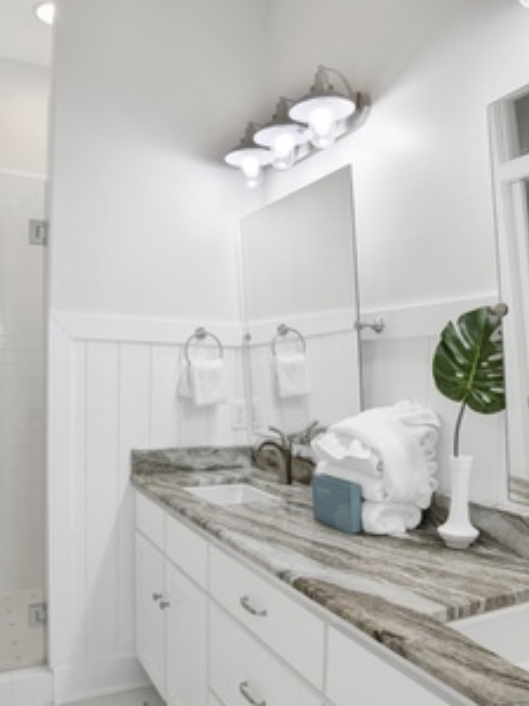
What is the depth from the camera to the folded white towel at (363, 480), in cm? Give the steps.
Edges: (314, 473), (385, 491)
Actual size parallel to the image plane: about 19.1 cm
Size in the image = sqrt((385 - 314)^2 + (491 - 473)^2) = 73 px
Focal length: about 580 px
Depth = focal length * actual size / size in the image = 580 * 19.1 / 73 = 151.8 cm
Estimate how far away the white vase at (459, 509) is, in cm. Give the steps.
Edges: (451, 456), (459, 548)
Actual size parallel to the image plane: about 22.6 cm
Size in the image = sqrt((459 - 451)^2 + (548 - 456)^2) = 92 px
Depth = focal length * actual size / size in the image = 580 * 22.6 / 92 = 142.5 cm
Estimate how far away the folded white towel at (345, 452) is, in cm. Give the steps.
Edges: (310, 444), (379, 460)
Actual size parallel to the image plane: about 19.2 cm
Size in the image = sqrt((379 - 310)^2 + (460 - 444)^2) = 71 px
Depth = focal length * actual size / size in the image = 580 * 19.2 / 71 = 156.8 cm
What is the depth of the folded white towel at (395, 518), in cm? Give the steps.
Edges: (361, 516), (421, 521)
Actual size parallel to the image plane: about 15.6 cm
Size in the image = sqrt((421 - 361)^2 + (521 - 516)^2) = 60 px
Depth = focal length * actual size / size in the image = 580 * 15.6 / 60 = 150.8 cm
